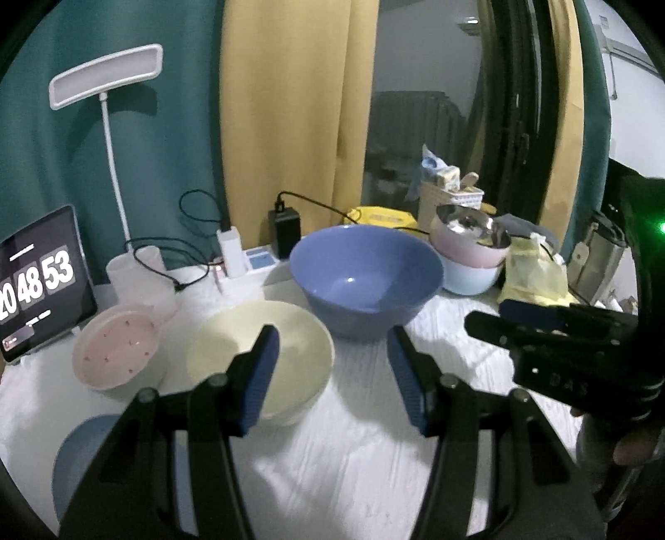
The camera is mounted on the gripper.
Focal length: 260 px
What's the z-distance of the surface at x=432, y=456 from the camera, in inches?
=> 6
Could you estimate how far the surface at x=456, y=159 is from the camera, in inches?
=> 40
So how far away from us is the surface at x=202, y=293 in this picture, in inches?
=> 13
Tell me the distance between the surface at x=456, y=159 and the surface at x=438, y=92. Report lengths in inches.
=> 15
What is the distance between the camera and the surface at x=387, y=277, in inches?
=> 13
